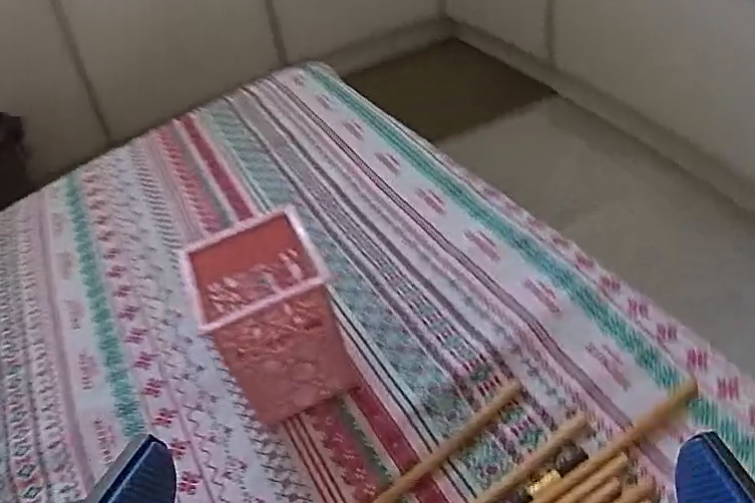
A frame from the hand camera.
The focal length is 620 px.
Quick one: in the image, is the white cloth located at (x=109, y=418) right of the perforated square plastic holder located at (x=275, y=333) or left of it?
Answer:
Left.
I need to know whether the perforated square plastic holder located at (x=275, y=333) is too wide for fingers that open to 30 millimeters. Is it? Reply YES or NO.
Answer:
YES.
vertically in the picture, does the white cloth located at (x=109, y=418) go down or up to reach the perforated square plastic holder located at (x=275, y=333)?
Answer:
Up.
